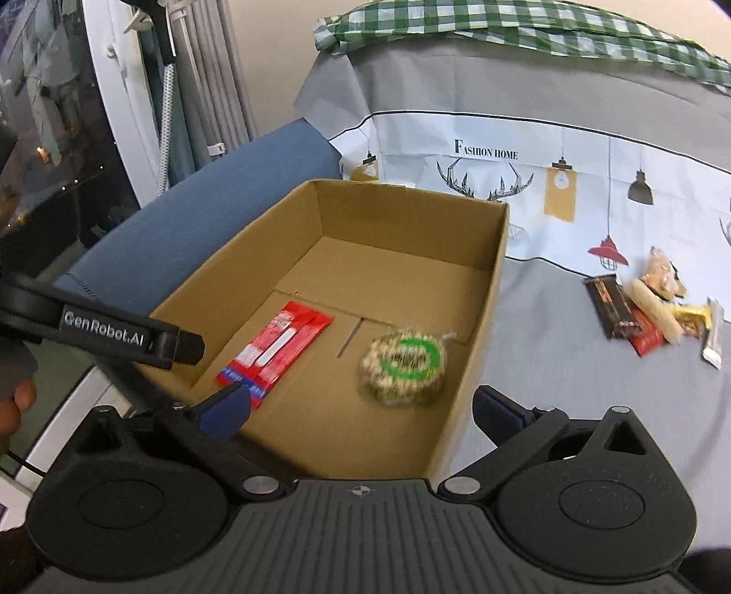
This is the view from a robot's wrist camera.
Comparing how far point <511, 467> and point <222, 213> are from the camera, the nearer is point <511, 467>.
Of point <107, 277> and point <587, 99>, the one sitting further away is point <587, 99>.
Along the camera's viewing axis, point <308, 414> is 31.4 centimeters out.
Point <270, 251> sits 43.2 centimeters from the camera.
The distance from the camera to point <211, 72> is 75.8 centimeters.
A string stretched from point <211, 72> to point <511, 467> would measure 110.6 centimeters.
The Euclidean distance from point <222, 213> to point <587, 99> measures 66.4 centimeters.
The estimated distance from point <308, 414> to point <270, 251> is 22.1 centimeters.
